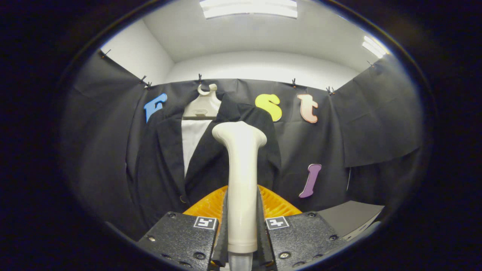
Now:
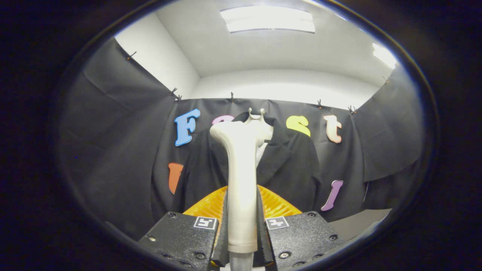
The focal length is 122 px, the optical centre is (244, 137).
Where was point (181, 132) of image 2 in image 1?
hidden
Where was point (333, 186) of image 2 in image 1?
[310, 171]
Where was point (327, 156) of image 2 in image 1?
[301, 136]
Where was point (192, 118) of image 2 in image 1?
[159, 103]
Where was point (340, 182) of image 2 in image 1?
[318, 166]
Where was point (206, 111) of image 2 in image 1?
[174, 95]
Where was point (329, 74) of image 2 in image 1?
[309, 56]
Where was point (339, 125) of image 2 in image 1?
[315, 105]
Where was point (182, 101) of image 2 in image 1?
[152, 87]
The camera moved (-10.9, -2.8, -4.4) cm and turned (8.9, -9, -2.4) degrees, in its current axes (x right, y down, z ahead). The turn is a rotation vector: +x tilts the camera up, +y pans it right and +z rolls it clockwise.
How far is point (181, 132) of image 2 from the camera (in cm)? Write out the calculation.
In image 1: hidden, so can't triangulate
Estimated depth ≈ 92.4 cm
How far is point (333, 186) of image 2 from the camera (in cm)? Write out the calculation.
In image 1: (310, 171)
Lens distortion: too large to triangulate
Estimated depth ≈ 62.5 cm
